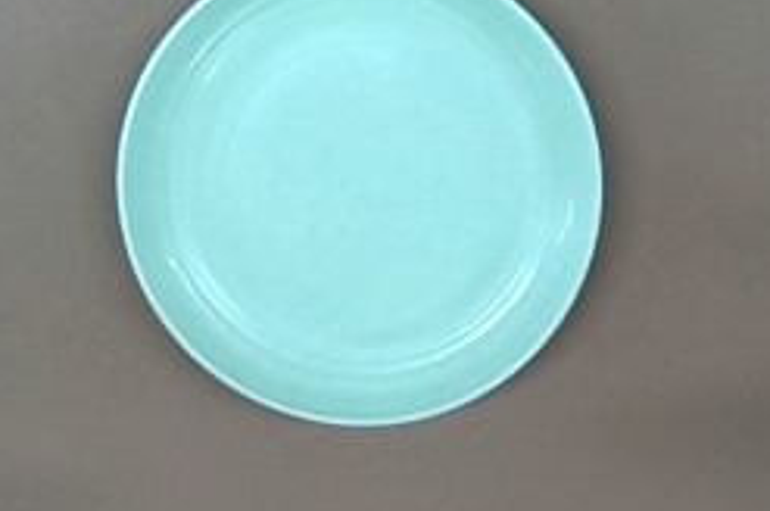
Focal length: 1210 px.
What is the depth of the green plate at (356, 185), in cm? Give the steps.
Actual size ≈ 20.0 cm
Edges: (116, 185), (603, 185)
Size in pixels = 603 − 116 = 487 px
Distance = focal length × actual size / size in pixels = 1210 × 20.0 / 487 = 49.7 cm
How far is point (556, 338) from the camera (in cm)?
53.3
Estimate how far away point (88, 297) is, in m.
0.535
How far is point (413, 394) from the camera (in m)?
0.527
